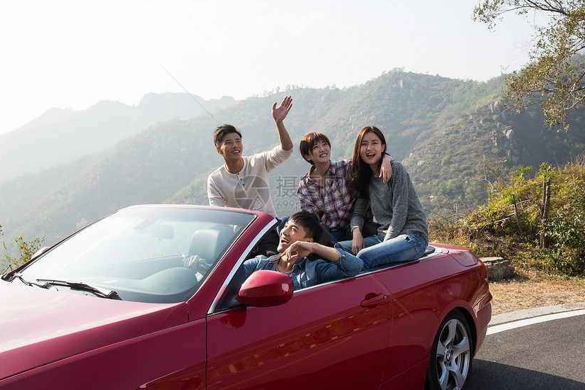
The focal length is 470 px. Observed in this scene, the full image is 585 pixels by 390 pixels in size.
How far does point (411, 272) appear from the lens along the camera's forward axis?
3.06 meters

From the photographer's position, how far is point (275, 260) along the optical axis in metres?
2.73

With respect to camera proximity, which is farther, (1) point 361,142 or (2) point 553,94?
(2) point 553,94

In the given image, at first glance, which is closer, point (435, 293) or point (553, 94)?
point (435, 293)

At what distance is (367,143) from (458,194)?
28.7 m

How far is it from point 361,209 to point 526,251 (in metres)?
7.63

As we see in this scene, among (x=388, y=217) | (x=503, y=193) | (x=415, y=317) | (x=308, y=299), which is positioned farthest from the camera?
(x=503, y=193)

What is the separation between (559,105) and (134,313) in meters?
15.6

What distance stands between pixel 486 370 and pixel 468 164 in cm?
3965

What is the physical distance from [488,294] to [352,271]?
1713 mm

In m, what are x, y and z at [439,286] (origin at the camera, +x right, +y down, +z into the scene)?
(0.98, 0.61, 3.17)

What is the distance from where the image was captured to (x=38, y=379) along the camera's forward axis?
149cm

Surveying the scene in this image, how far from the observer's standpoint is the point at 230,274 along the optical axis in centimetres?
217

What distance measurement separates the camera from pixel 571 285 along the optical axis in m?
7.78

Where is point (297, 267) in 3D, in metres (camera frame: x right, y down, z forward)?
(0.03, 0.41, 2.70)

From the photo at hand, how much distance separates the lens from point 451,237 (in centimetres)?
1136

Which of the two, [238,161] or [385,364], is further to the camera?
[238,161]

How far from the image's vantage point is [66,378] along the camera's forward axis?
5.01ft

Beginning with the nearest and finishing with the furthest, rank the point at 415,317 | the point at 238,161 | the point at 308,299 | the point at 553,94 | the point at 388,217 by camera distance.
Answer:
1. the point at 308,299
2. the point at 415,317
3. the point at 388,217
4. the point at 238,161
5. the point at 553,94

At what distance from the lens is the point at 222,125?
184 inches

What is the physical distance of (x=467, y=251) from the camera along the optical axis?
12.5 ft

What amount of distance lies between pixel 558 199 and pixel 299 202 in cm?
879

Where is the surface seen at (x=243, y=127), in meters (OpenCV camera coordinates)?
(-6.27, -8.65, 61.09)
